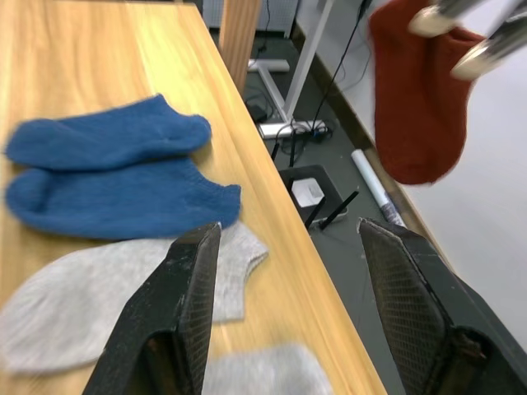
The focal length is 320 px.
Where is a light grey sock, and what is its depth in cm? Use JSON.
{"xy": [59, 318], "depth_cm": 20.9}
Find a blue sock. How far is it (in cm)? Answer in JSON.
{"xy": [154, 199], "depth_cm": 28.4}
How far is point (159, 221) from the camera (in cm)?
26.8
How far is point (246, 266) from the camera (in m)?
0.26
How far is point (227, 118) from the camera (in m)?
0.38
